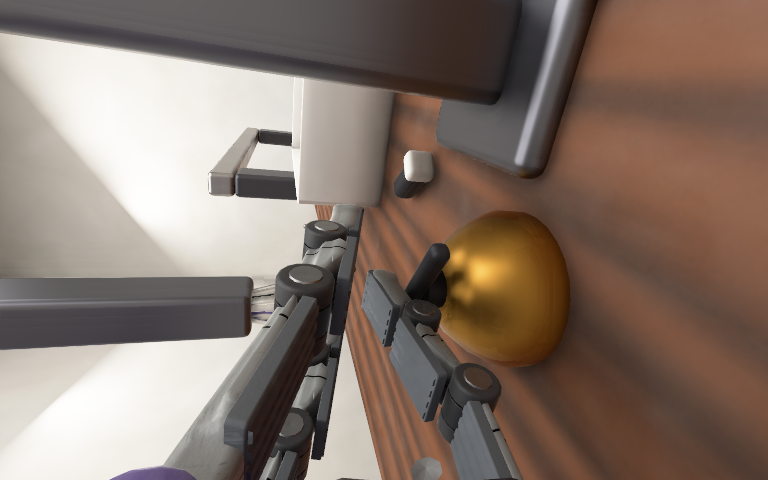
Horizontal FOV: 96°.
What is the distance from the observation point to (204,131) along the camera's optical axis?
6.564 ft

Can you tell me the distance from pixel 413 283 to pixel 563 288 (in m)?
0.057

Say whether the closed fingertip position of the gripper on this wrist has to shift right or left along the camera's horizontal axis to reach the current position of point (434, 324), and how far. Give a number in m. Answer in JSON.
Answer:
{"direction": "right", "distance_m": 0.022}

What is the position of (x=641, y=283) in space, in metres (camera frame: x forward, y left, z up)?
(0.106, -0.079, -0.013)

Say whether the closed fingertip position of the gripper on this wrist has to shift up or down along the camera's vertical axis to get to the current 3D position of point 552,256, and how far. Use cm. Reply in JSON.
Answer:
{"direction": "up", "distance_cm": 2.2}

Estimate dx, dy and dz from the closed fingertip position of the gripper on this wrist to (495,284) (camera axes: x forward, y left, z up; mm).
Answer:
(-17, -47, 11)

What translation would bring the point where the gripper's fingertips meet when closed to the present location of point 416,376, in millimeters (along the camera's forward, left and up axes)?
(-37, -14, -17)

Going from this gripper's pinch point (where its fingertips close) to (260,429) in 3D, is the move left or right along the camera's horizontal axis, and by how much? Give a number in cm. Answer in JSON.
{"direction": "left", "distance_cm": 1.6}

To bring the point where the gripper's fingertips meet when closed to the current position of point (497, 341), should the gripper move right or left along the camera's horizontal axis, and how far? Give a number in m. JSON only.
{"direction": "right", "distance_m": 0.049}

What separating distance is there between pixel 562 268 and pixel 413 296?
2.36 inches

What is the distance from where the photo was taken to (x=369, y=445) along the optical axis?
55.23 inches

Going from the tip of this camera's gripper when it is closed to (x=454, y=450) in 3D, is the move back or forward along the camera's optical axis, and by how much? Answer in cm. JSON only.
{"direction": "back", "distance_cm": 5.1}

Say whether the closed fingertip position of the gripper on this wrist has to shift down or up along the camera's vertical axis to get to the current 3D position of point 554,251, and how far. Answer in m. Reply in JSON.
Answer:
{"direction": "up", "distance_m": 0.024}

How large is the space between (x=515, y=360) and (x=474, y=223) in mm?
60

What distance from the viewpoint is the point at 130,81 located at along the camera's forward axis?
1823mm

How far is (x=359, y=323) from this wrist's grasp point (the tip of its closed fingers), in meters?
0.337

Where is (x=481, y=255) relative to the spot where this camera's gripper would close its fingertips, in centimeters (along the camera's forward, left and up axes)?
(-1.2, -4.3, 2.2)

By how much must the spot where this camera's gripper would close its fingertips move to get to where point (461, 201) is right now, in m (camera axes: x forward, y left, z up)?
(0.062, -0.051, 0.052)

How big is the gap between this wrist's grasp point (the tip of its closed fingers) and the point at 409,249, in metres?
0.150

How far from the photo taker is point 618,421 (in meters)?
0.113
